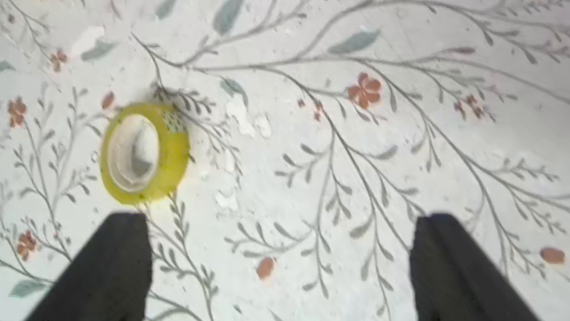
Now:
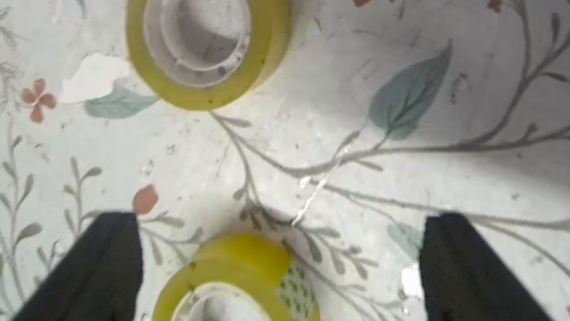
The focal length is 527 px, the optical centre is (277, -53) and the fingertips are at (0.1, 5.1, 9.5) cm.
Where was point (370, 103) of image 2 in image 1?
[212, 21]
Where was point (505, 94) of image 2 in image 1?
[269, 1]
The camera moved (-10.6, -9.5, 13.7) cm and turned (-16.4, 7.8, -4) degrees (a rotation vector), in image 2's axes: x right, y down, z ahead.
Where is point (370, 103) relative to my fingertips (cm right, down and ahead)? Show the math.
In image 1: (212, 21)
Lens distortion: small
Without the rotation = (212, 21) rotated by (16.4, -7.8, 4) degrees = (137, -139)
Disparity in y = -139 - 103 = -242 px
Pixels from centre = -139 - (-53) = -86 px
Depth = (focal length * move down - pixels from centre * move ahead) / disparity = (527 * (-9.5) - (-86) * 13.7) / (-242) = (-5006.5 - (-1178.2)) / (-242) = -3828.3 / (-242) = 15.8 cm
Right of the camera ~ 2.8 cm
Down from the camera ~ 4.4 cm
Offset = (right, down, depth) - fingertips = (2.8, 4.4, 15.8) - (0.1, 5.1, 9.5) = (2.7, -0.7, 6.3) cm
Between the fingers? no
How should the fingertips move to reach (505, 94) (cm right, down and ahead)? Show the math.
In image 1: (269, 1)
Lens distortion: small
Without the rotation = (269, 1) rotated by (16.4, -7.8, 4) degrees = (197, -155)
Disparity in x = 197 - 505 = -308 px
Pixels from centre = 197 - 277 = -80 px
Depth = (focal length * move right - pixels from centre * move ahead) / disparity = (527 * (-10.6) - (-80) * 13.7) / (-308) = (-5586.2 - (-1096)) / (-308) = -4490.2 / (-308) = 14.6 cm
Right of the camera ~ 6.3 cm
Down from the camera ~ 3.8 cm
Offset = (right, down, depth) - fingertips = (6.3, 3.8, 14.6) - (0.1, 5.1, 9.5) = (6.2, -1.3, 5.1) cm
Between the fingers? no
